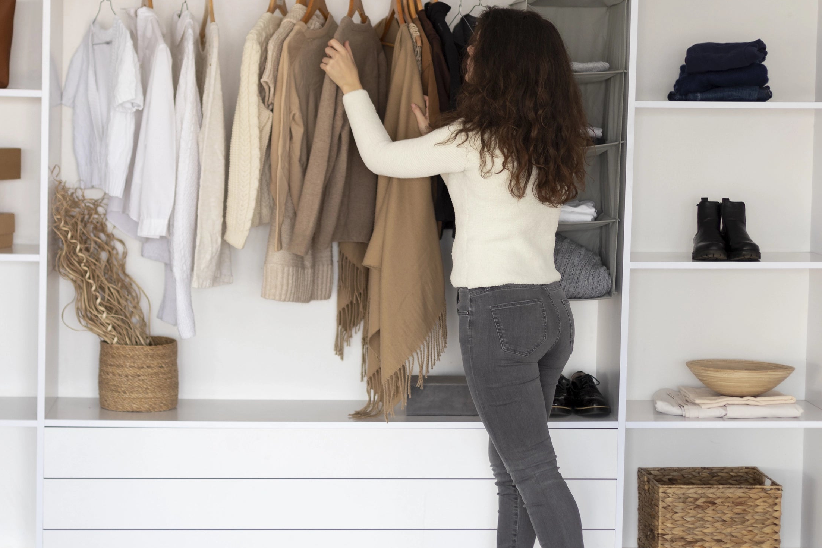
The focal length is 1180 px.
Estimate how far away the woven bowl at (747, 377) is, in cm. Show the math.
Edge pixels: (689, 369), (795, 369)
Physical span across the view ≈ 31.0 cm
Span in pixels = 795 - 689 = 106 px
Distance = focal length * physical span / span in pixels = 1180 * 31.0 / 106 = 345.1 cm
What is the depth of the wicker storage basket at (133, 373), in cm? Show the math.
Edge pixels: (98, 373), (178, 373)
Physical span across the view ≈ 22.4 cm
Span in pixels = 178 - 98 = 80 px
Distance = focal length * physical span / span in pixels = 1180 * 22.4 / 80 = 330.4 cm
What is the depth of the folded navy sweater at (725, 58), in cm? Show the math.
Edge pixels: (685, 58), (767, 53)
Physical span across the view ≈ 23.3 cm
Span in pixels = sqrt((767 - 685)^2 + (58 - 53)^2) = 82 px
Distance = focal length * physical span / span in pixels = 1180 * 23.3 / 82 = 335.3 cm
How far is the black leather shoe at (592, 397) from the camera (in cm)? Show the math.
Edge pixels: (583, 371), (583, 416)
Physical span across the view ≈ 13.0 cm
Span in pixels = 416 - 371 = 45 px
Distance = focal length * physical span / span in pixels = 1180 * 13.0 / 45 = 340.9 cm
